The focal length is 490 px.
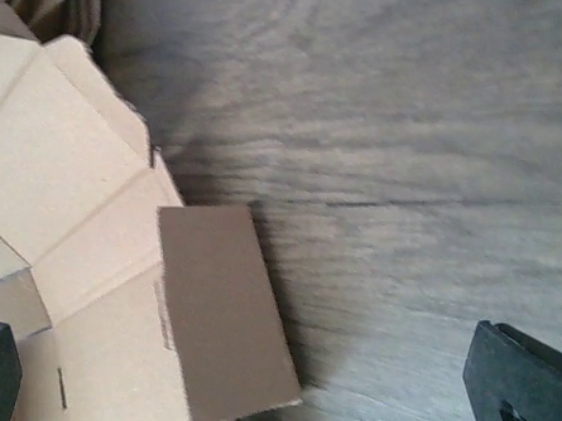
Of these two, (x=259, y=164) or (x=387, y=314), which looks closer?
(x=387, y=314)

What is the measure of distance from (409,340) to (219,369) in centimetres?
7.3

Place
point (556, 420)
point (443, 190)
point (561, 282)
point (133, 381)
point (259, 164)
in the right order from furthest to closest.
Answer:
point (133, 381) → point (259, 164) → point (443, 190) → point (561, 282) → point (556, 420)

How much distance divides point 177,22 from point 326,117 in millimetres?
129

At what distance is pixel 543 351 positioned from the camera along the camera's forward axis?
0.085m

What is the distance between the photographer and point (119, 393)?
0.313 metres

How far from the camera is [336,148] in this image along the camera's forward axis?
214 mm

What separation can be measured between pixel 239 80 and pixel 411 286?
0.436 ft

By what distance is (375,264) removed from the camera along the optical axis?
20.2 cm

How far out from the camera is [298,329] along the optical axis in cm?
22.6

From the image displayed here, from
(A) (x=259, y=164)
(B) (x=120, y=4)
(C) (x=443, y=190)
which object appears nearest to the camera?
(C) (x=443, y=190)

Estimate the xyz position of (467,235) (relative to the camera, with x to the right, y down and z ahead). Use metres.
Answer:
(0.065, 0.008, 0.180)

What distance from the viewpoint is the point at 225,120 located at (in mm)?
257

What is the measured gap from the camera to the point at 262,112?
0.241 metres

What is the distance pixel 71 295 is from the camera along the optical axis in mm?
353

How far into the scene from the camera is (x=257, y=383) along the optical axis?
7.92 inches

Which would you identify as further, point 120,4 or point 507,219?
point 120,4

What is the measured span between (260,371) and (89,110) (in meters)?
0.168

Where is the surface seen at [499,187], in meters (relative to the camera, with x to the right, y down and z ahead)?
(0.073, -0.008, 0.173)

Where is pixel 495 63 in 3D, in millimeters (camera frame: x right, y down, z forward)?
(74, -51, 173)

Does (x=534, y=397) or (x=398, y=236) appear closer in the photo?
(x=534, y=397)

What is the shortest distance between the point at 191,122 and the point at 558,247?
18.8 centimetres

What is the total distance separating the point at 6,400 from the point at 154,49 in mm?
250
